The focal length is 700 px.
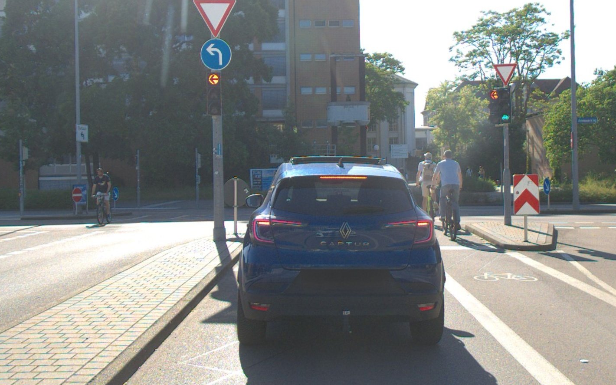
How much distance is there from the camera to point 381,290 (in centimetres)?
559

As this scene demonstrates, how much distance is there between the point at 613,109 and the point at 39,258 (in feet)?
122

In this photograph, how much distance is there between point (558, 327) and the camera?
674 centimetres

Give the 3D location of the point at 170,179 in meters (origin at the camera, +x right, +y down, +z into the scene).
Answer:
(-11.09, -1.04, 57.11)

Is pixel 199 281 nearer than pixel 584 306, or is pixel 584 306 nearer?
pixel 584 306

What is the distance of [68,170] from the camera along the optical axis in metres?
67.3

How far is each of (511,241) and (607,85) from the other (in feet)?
117

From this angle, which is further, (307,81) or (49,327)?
(307,81)

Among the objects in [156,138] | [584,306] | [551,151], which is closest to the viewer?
[584,306]

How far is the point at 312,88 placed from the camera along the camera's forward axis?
7936cm

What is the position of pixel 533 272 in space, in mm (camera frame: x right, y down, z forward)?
(3308, 1127, 10191)

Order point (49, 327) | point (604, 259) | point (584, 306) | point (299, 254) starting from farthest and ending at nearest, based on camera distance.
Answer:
point (604, 259), point (584, 306), point (49, 327), point (299, 254)

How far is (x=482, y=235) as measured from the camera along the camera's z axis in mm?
15310

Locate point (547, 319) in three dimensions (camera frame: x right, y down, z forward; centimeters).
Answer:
(247, 125, 715)

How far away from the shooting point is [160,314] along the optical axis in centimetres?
692

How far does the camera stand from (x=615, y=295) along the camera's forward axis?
27.4 ft

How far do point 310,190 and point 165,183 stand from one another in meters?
52.7

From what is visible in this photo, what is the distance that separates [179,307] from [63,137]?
48.2 m

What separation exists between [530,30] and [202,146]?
116 ft

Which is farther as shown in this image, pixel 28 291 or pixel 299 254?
pixel 28 291

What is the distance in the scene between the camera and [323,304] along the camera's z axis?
5.59m

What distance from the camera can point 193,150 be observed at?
174ft

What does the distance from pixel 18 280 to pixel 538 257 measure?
824cm
